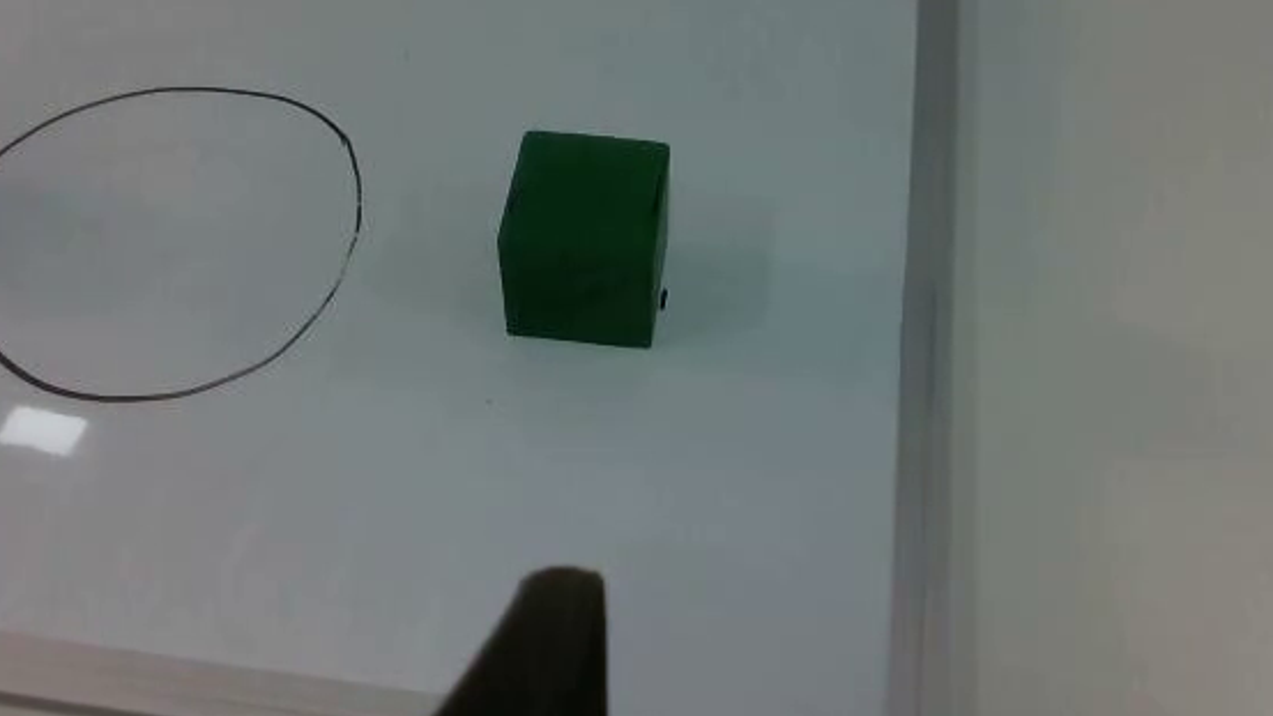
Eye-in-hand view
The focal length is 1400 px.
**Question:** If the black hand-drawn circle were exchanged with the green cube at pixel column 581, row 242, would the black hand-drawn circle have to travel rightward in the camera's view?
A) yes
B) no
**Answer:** A

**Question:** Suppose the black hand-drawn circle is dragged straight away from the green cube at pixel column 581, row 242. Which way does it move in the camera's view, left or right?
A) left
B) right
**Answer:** A

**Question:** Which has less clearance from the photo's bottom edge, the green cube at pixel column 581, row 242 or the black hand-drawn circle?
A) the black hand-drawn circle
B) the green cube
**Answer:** B

